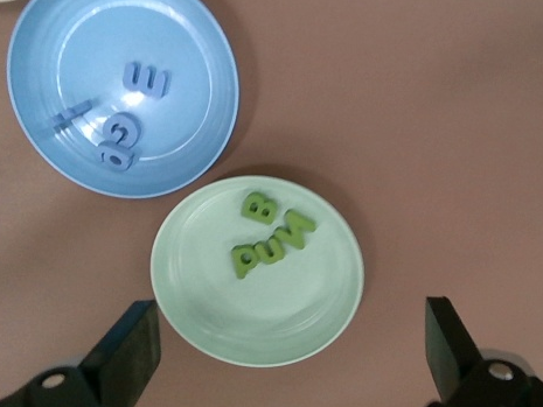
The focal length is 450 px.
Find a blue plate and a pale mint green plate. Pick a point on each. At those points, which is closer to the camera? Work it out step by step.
Blue plate: pixel (124, 85), depth: about 39.5 cm
Pale mint green plate: pixel (275, 317), depth: about 45.7 cm
Comparison: 39.5 < 45.7
Closer: blue plate
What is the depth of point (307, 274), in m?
0.444
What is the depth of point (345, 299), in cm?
43.2
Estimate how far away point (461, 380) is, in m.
0.108
